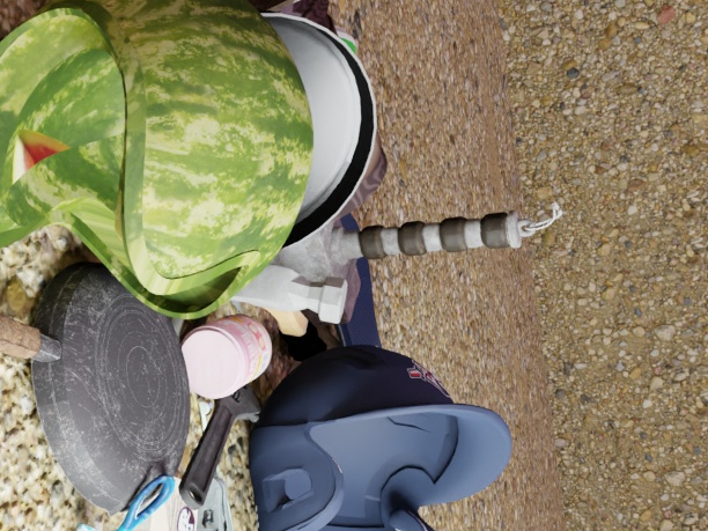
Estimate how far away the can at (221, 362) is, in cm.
98.4
